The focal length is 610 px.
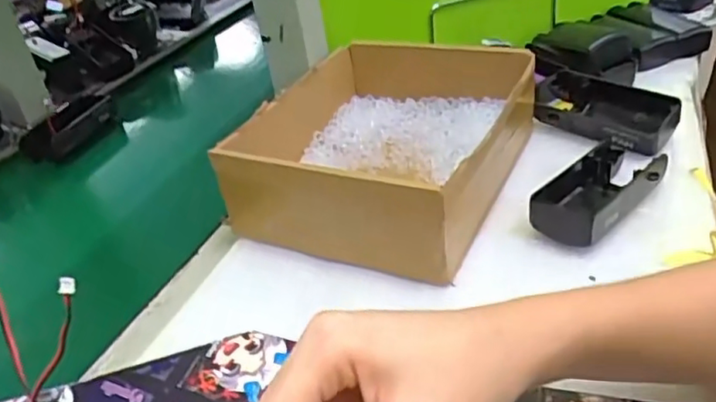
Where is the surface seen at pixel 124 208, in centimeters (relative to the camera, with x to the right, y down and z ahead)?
(-29.4, 0.9, 76.8)

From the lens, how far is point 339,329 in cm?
20.1

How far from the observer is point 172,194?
78.4 cm

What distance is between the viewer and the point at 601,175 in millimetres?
430

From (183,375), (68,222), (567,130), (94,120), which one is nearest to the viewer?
(183,375)

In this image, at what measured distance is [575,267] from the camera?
369 mm

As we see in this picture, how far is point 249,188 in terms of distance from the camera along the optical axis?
40.5 cm

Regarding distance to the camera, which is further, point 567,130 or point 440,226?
point 567,130

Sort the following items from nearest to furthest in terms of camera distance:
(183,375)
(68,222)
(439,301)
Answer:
(183,375) → (439,301) → (68,222)

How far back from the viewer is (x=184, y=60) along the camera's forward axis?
90.7 centimetres

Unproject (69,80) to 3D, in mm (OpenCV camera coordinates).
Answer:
(-358, -150, 755)

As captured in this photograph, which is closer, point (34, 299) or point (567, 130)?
point (567, 130)

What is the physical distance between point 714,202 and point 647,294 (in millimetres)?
214

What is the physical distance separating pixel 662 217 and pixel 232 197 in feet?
0.946

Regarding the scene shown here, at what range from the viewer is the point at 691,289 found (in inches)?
9.98

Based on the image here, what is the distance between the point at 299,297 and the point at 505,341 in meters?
0.213

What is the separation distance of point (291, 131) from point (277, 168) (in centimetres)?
11.4

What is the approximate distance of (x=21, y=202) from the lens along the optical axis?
0.689 m

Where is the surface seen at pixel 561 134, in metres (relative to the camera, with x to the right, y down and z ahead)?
(0.166, -0.054, 0.495)

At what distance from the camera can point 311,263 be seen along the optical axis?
41.1cm

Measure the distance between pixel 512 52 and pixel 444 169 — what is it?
10.8cm

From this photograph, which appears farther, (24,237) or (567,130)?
(24,237)

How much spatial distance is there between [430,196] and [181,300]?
19.1 centimetres
